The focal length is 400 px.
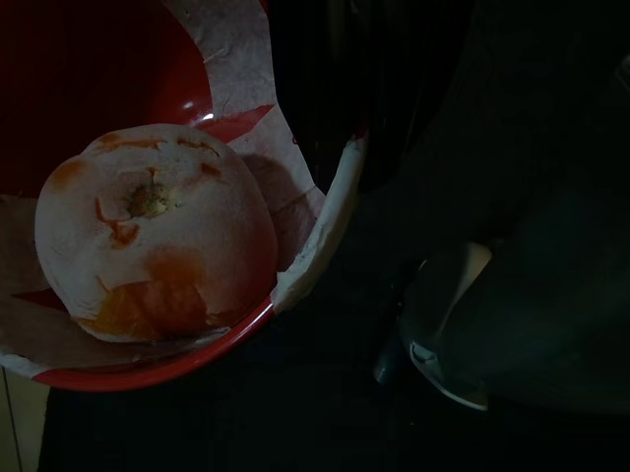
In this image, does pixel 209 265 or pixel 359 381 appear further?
pixel 359 381

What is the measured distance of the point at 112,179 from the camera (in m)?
0.117

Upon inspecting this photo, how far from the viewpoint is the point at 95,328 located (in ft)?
0.374

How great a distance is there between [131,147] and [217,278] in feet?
0.179

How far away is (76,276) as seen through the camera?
0.117 meters

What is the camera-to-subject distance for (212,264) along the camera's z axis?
109 mm

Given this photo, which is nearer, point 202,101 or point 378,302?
point 202,101

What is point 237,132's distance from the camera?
0.524ft

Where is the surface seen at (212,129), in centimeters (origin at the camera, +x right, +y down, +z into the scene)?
(-4.3, -4.2, 16.6)

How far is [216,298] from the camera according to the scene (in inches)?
4.34

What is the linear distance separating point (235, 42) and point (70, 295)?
4.38 inches

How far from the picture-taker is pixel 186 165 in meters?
0.119

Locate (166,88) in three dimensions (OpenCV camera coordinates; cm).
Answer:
(-6.4, -6.2, 17.2)

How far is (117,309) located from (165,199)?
0.108 ft

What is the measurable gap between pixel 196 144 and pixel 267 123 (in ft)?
0.126

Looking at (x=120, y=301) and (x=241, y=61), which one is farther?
(x=241, y=61)

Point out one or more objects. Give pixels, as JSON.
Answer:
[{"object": "red paper-lined bowl", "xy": [119, 59]}]

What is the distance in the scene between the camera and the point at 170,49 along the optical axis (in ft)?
0.533
